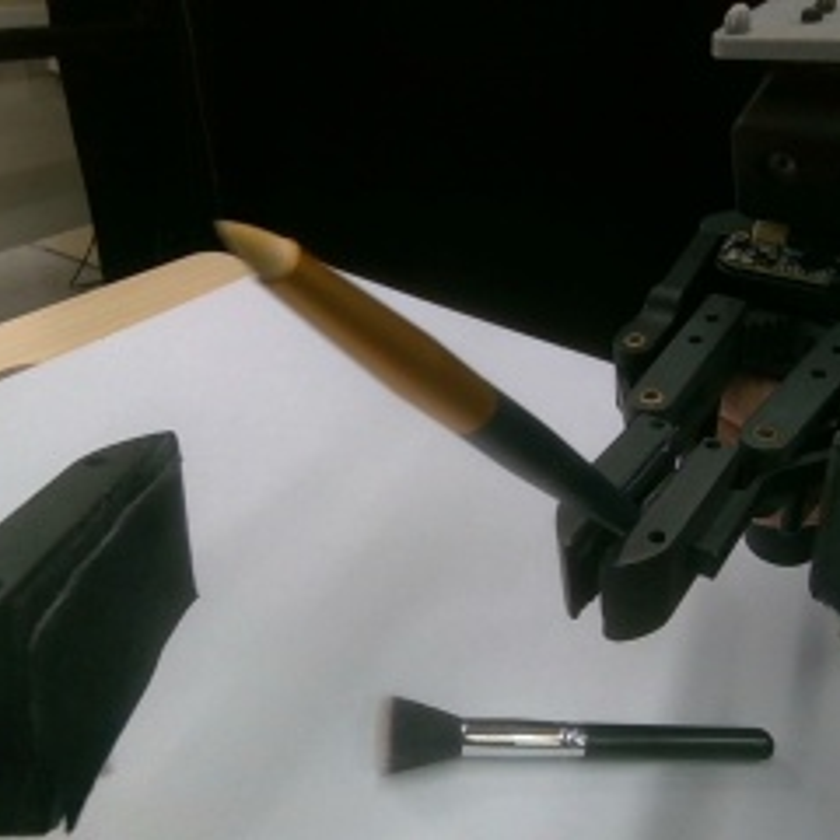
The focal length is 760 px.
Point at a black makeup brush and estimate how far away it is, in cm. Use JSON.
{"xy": [432, 736], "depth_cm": 26.9}
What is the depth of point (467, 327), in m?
0.570
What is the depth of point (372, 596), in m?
0.339
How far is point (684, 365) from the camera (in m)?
0.176
